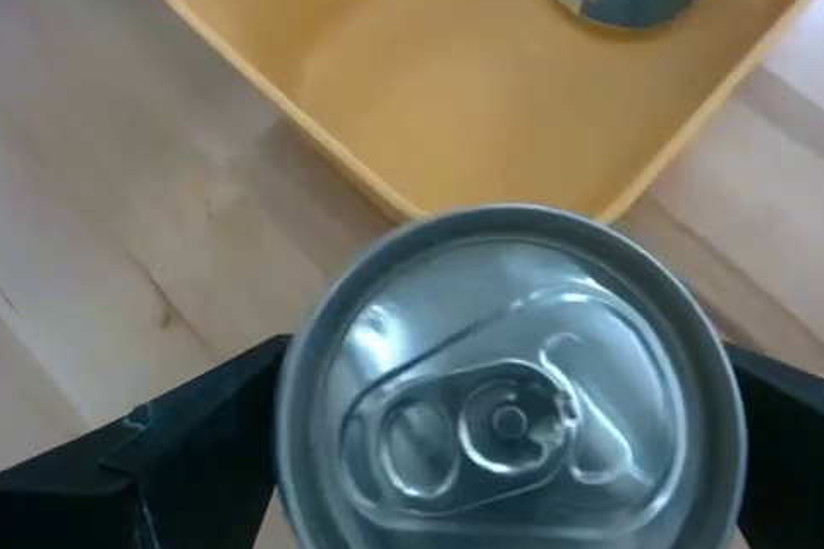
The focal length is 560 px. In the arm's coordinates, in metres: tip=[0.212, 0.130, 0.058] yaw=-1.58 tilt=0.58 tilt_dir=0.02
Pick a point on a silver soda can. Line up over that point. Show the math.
Silver soda can: pixel (507, 417)
Going straight down, the gripper lands at: (507, 365)
Offset right in the picture ~ -0.002 m
Offset up in the picture ~ -0.009 m
Picture right, in the arm's axes = (cos(yaw), sin(yaw)) = (cos(-1.58), sin(-1.58)) = (-0.009, -1.000)
Picture up, in the arm's axes = (-sin(yaw), cos(yaw)) = (1.000, -0.009)
Move = offset right * picture right + offset up * picture up = -0.002 * (-0.009, -1.000) + (-0.009) * (1.000, -0.009) = (-0.009, 0.002) m
Goal = tip + move = (0.212, 0.130) + (-0.009, 0.002) = (0.203, 0.132) m
Length of the move = sqrt((-0.009)**2 + 0.002**2) = 0.009 m
Lined up already (within 0.02 m)? 0.009 < 0.02, so yes
